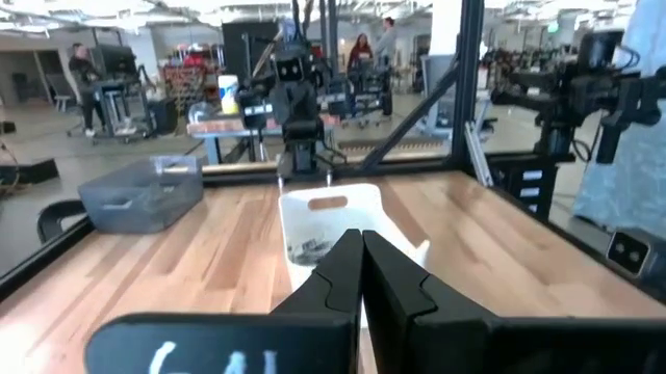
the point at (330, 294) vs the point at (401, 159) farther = point at (401, 159)
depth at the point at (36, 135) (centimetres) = 439.8
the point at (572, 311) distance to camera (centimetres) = 33.7
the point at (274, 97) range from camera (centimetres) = 55.2
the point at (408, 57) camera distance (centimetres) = 417.1
